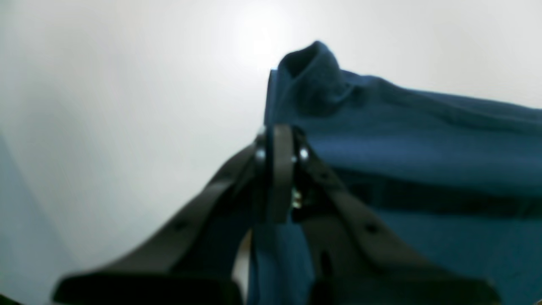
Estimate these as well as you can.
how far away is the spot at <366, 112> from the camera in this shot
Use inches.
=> 6.1 inches.
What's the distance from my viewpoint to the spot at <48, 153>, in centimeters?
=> It's roughly 14.6 centimeters from the lens.
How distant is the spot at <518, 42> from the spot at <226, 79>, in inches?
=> Estimated: 8.9 inches.
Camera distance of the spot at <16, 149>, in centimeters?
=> I'd estimate 14.5 centimeters.
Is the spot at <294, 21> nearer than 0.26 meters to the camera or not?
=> yes
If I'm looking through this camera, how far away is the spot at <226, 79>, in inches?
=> Approximately 6.2 inches.
